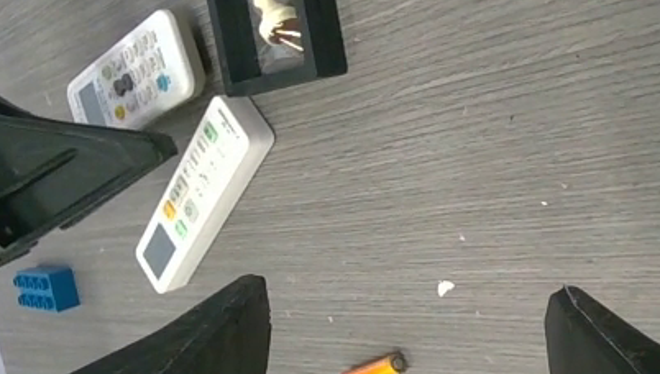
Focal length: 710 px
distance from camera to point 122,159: 13.5 in
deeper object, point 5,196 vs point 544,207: point 5,196
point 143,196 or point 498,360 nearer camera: point 498,360
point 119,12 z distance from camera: 18.4 in
